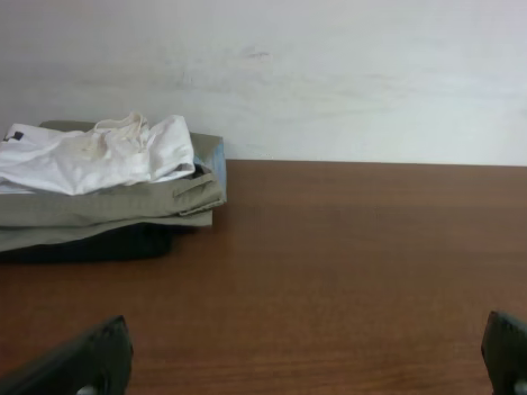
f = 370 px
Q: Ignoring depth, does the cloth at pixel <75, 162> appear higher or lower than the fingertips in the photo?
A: Higher.
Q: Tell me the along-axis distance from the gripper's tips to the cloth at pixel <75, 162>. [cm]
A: 31.9 cm.
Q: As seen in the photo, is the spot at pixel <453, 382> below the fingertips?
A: Yes.
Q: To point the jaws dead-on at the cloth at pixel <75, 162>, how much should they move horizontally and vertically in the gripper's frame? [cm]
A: Left by 26.7 cm, down by 6.7 cm.
